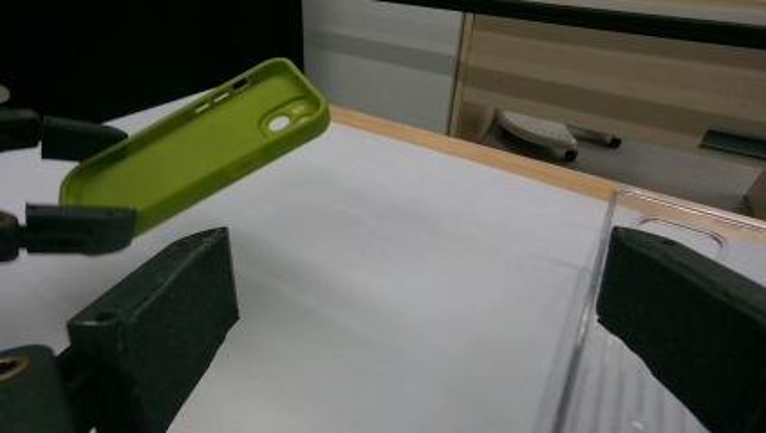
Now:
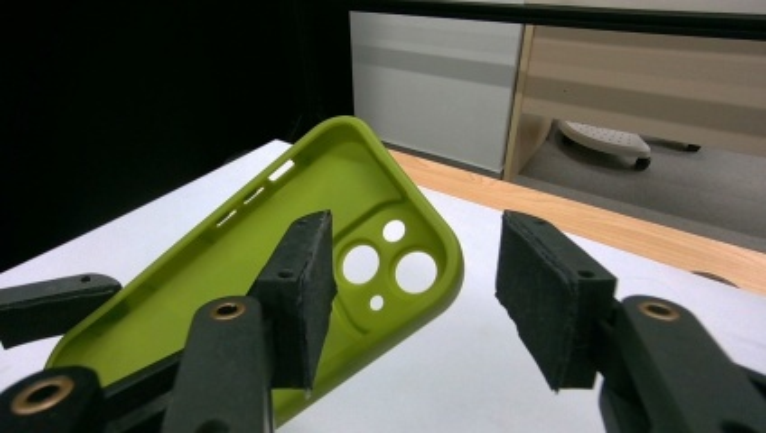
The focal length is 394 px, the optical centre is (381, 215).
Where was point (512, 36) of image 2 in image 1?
[453, 28]
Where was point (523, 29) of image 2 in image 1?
[463, 21]
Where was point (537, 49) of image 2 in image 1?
[476, 41]
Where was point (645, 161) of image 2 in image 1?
[573, 153]
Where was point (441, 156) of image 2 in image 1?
hidden
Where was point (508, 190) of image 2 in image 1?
[424, 135]
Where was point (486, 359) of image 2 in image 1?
[380, 233]
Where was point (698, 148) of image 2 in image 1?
[618, 144]
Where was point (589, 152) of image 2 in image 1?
[526, 145]
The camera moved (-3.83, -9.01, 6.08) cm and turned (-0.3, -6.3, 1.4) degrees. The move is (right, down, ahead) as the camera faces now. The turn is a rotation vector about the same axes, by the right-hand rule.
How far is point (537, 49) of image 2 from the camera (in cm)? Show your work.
Match in image 1: (476, 41)
Lens distortion: small
Corrected for the turn = (476, 41) rotated by (0.3, 6.3, -1.4) degrees = (519, 30)
Parallax in y = 30 - 49 = -19 px
Pixels from centre = 30 - 215 = -185 px
Depth = (focal length × move down - pixels from centre × move ahead) / parallax = (394 × (-9.01) - (-185) × 6.08) / (-19) = (-3549.94 - (-1124.8)) / (-19) = -2425.14 / (-19) = 127.6 cm
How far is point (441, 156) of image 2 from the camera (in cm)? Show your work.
Match in image 1: hidden, so can't triangulate
Depth ≈ 170.1 cm
